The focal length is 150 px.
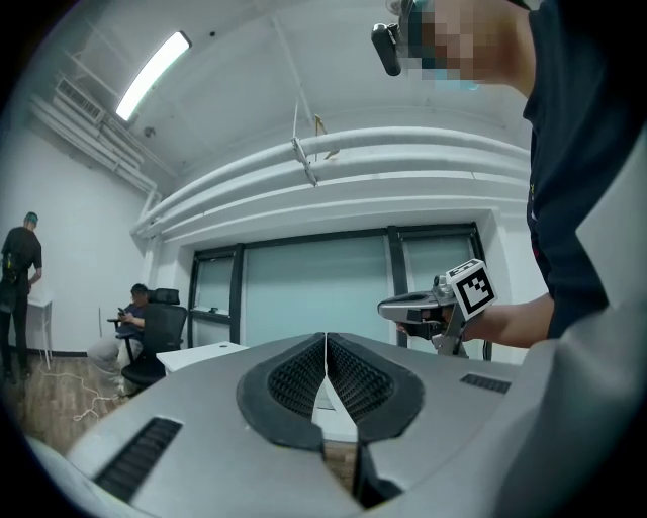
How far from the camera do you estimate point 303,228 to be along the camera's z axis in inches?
54.59

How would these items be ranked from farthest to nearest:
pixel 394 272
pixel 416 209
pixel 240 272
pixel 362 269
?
pixel 240 272
pixel 362 269
pixel 394 272
pixel 416 209

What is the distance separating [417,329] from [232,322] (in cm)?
180.6

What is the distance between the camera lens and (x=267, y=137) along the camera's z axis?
1.61 m

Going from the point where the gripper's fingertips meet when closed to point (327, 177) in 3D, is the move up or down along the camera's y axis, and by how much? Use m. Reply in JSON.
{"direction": "up", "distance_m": 0.642}

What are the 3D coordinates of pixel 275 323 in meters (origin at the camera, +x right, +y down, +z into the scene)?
(-0.509, 0.676, 1.470)

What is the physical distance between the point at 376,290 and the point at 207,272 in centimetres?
217.1

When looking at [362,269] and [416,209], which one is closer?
[416,209]

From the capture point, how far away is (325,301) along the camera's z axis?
4.638 ft

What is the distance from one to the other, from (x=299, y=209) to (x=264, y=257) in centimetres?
72.9

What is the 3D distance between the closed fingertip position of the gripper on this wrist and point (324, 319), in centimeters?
137.0

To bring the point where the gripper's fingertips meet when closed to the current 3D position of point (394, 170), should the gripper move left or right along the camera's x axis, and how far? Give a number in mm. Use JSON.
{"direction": "right", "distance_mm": 487}

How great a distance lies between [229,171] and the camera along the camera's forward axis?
0.91 meters

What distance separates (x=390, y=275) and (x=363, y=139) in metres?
1.10

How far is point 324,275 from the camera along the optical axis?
147.6 cm

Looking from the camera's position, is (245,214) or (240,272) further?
(240,272)

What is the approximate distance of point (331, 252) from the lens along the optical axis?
1516 millimetres

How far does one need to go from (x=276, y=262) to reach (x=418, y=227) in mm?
1499

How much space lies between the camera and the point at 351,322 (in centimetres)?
131.8

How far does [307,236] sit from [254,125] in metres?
1.68

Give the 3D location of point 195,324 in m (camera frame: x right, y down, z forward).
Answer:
(-1.831, 0.941, 1.683)

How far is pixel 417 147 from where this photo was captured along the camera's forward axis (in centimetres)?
108.1

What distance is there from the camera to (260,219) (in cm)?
139.8

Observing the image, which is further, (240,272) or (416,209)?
(240,272)

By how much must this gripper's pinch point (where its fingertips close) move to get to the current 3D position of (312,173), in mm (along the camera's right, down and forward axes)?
(-90, -649, 879)

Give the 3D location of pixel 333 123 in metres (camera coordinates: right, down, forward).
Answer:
(0.100, -1.584, 1.454)

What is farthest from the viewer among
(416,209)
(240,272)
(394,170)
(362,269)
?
(240,272)
